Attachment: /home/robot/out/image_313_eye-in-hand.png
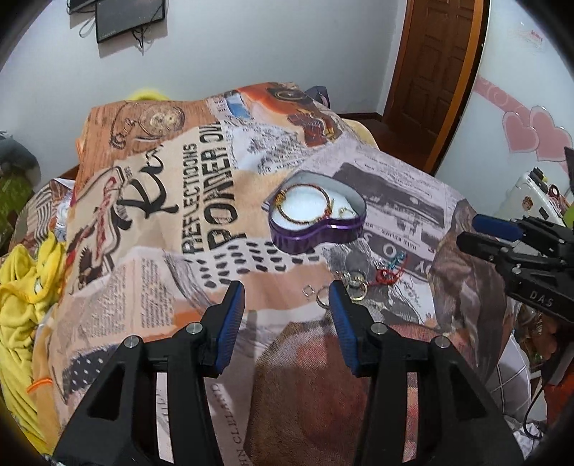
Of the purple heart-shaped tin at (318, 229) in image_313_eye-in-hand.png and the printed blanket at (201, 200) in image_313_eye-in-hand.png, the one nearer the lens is the purple heart-shaped tin.
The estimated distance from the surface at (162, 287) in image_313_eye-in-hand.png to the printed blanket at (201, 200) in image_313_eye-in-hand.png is 125 mm.
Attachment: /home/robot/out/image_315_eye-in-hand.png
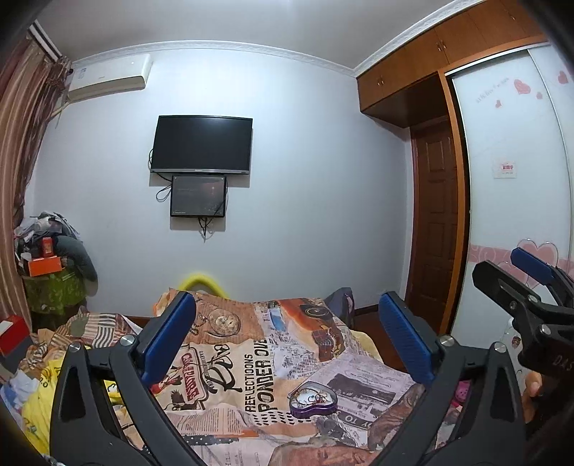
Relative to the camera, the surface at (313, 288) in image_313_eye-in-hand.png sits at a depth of 191 mm.
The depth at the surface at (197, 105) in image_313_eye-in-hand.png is 608 mm.
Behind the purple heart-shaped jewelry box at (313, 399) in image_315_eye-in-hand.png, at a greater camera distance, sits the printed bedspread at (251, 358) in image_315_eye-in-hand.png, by 159 mm.
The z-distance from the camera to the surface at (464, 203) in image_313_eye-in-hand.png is 281 mm.
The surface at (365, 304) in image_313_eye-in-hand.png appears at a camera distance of 177 mm.
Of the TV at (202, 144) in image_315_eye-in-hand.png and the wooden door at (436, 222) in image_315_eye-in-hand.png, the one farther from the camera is the wooden door.
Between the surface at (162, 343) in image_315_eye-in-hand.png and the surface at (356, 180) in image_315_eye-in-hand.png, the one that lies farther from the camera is the surface at (356, 180) in image_315_eye-in-hand.png.
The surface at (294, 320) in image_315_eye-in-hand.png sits 883 mm from the camera.
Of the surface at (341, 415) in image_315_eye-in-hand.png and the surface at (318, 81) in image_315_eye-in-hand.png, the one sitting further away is the surface at (318, 81) in image_315_eye-in-hand.png.
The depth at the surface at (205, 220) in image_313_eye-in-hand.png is 229 mm.
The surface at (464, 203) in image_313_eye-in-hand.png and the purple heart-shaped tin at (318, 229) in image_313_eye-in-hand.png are 282 mm apart.
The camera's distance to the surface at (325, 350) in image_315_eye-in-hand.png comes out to 623 mm.
